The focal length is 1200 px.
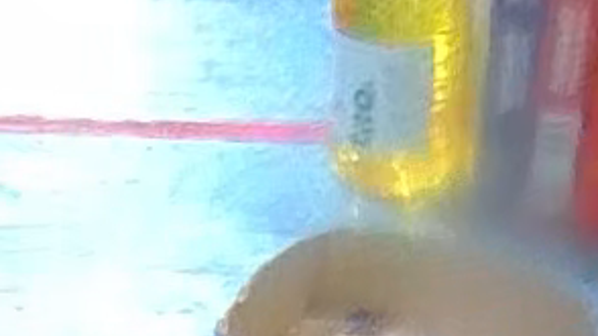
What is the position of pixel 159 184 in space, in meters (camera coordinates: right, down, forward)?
(-0.169, 0.020, 1.462)

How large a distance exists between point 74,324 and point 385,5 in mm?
501

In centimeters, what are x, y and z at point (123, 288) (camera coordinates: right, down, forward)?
(-18.4, 12.6, 126.2)

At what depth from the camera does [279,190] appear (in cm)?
146.8

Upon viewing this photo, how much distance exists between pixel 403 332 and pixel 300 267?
12.2 cm

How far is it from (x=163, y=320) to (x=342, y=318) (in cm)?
18.6

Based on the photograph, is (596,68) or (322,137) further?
(322,137)

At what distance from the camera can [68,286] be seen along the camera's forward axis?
1.28m

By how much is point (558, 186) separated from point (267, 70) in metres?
0.52

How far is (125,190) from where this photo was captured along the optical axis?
4.760ft

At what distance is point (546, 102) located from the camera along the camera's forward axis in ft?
4.30

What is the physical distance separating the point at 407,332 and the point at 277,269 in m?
0.14

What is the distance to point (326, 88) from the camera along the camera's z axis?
1655 millimetres

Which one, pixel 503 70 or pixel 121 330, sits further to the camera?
pixel 503 70

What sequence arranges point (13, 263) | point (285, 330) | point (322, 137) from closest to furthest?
point (285, 330) → point (13, 263) → point (322, 137)

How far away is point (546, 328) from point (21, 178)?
0.66 m

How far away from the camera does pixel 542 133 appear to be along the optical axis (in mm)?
1322

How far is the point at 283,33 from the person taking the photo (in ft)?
5.72

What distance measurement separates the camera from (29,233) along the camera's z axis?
1401mm

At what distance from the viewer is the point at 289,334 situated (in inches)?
46.81

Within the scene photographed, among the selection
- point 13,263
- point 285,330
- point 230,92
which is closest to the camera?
point 285,330

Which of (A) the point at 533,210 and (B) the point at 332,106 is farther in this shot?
(B) the point at 332,106

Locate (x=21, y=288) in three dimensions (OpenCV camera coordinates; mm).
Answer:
(-298, 129, 1301)
